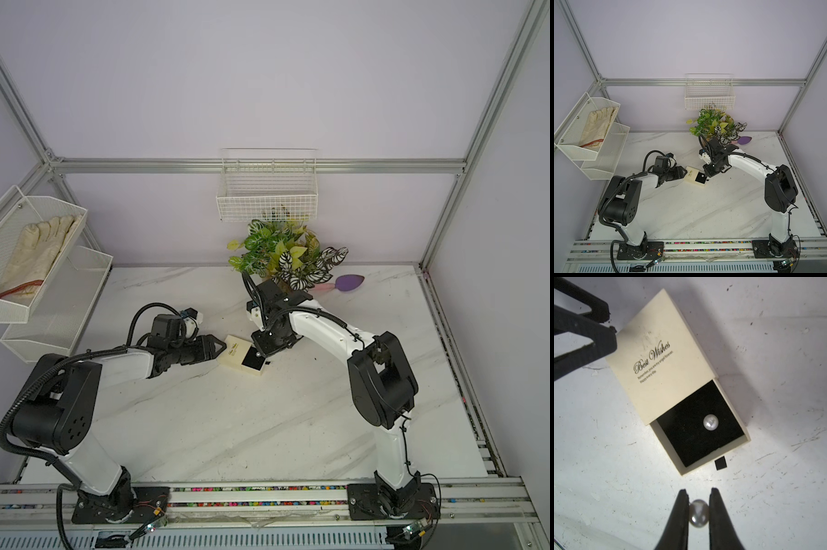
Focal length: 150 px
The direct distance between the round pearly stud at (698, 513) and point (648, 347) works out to 12 centimeters.
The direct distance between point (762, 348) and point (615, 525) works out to 28 centimeters.
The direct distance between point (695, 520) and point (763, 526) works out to 13 centimeters.
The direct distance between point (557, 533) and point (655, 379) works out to 31 centimeters.
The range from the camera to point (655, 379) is 14 centimeters.
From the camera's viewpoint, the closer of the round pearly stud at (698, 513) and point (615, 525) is the round pearly stud at (698, 513).
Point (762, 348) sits 14 centimeters from the camera.
